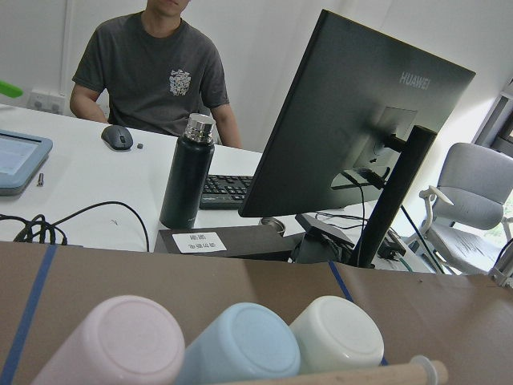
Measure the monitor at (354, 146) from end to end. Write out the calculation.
Physical size ≈ 31.2 cm
Opposite edges: (329, 208), (399, 41)
Size in the image = √((399 − 329)² + (208 − 41)²) = 181 px
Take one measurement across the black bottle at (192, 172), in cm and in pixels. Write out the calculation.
Physical size ≈ 6.6 cm
Opposite edges: (171, 167), (206, 176)
Size in the image = √((206 − 171)² + (176 − 167)²) = 36 px
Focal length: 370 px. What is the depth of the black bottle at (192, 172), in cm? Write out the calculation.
Depth = focal length × physical size ÷ size in the image = 370 × 6.6 ÷ 36 = 67.8 cm
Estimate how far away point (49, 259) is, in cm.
43.5
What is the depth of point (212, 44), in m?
1.404
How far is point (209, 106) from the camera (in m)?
1.474
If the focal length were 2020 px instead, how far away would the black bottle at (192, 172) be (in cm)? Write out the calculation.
Depth = focal length × physical size ÷ size in the image = 2020 × 6.6 ÷ 36 = 370.3 cm
